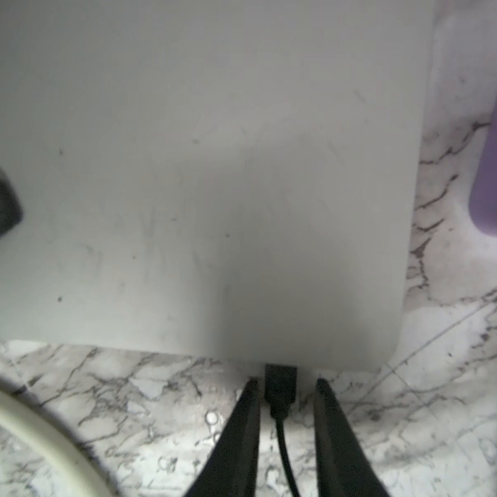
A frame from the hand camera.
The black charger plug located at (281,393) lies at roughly 3.6 inches from the camera.
